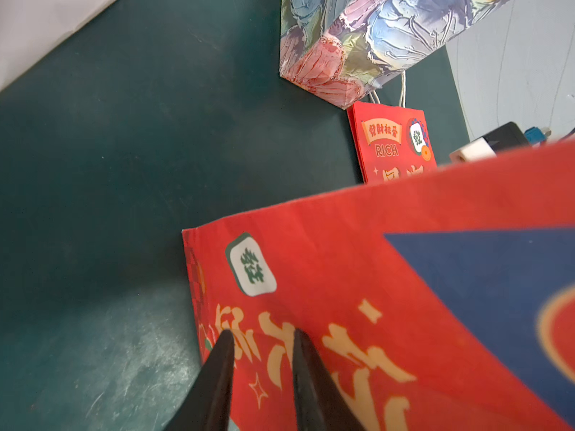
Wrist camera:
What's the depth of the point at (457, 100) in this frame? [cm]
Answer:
about 59 centimetres
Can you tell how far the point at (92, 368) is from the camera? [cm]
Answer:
about 14 centimetres
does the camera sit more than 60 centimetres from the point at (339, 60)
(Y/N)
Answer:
N
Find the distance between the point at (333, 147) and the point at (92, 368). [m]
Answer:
about 0.30 metres
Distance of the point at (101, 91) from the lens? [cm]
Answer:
about 16 centimetres
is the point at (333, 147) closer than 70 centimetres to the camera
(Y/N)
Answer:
Y
